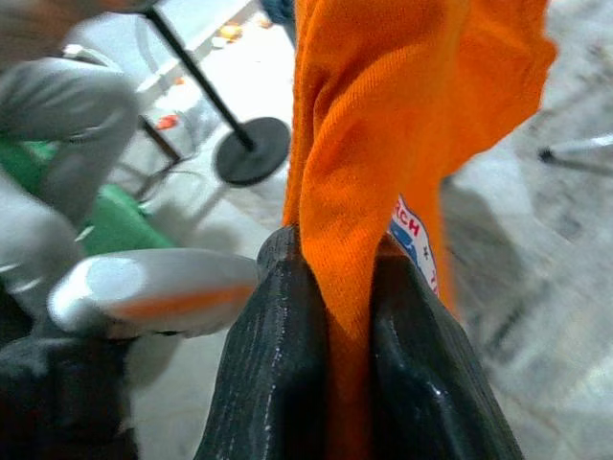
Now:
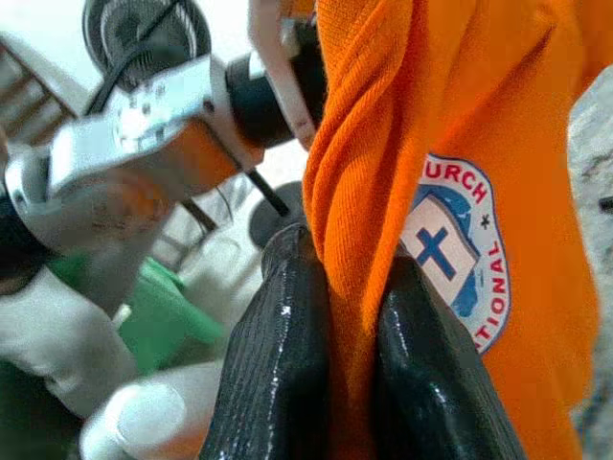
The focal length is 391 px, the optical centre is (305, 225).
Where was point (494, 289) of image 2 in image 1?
hidden
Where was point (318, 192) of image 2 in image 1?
moved
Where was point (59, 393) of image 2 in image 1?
[21, 295]
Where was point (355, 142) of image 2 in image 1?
moved
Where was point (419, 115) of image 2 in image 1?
moved
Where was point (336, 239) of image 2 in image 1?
moved
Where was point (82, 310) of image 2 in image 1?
[43, 216]
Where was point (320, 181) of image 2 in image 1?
moved
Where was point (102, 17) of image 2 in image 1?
out of view
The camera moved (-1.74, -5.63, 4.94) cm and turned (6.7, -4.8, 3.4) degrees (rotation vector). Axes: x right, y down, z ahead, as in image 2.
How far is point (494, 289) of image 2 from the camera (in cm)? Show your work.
Same point in image 1: hidden, so can't triangulate
Estimated depth ~ 15.0 cm
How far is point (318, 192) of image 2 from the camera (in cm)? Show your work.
Same point in image 1: it moved, so can't triangulate
Estimated depth ~ 7.0 cm
